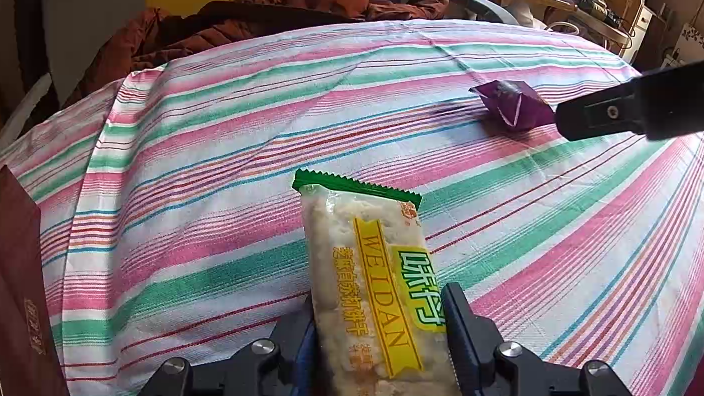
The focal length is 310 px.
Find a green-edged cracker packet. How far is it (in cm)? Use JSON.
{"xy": [353, 229], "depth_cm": 11.2}
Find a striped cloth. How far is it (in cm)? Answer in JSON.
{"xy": [192, 158], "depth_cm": 16.6}
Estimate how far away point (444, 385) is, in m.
0.087
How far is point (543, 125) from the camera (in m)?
0.215
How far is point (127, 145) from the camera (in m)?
0.181
